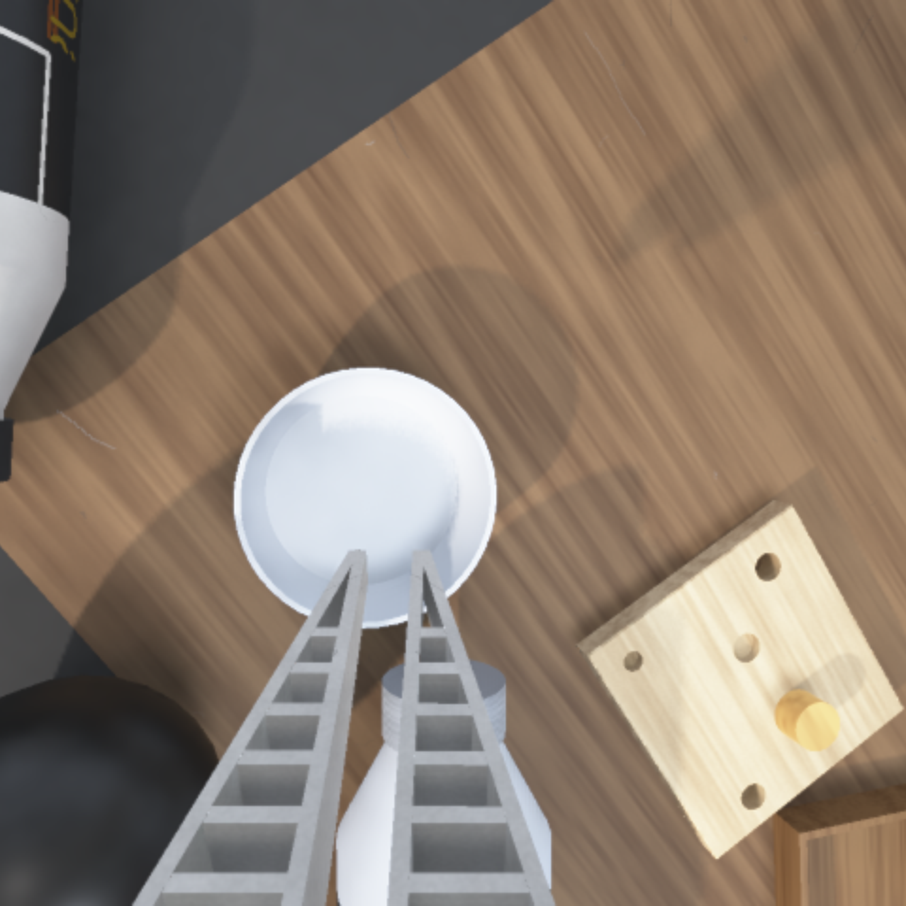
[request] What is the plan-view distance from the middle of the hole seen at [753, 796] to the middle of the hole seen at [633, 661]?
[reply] 2.3 in
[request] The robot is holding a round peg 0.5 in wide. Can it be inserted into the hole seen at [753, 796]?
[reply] no
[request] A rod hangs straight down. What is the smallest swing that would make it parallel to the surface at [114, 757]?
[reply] 28 degrees
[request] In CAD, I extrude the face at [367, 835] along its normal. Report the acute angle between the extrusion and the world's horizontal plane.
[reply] 23 degrees
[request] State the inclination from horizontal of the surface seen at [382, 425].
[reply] 0 degrees
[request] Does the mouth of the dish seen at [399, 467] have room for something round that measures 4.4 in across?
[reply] no
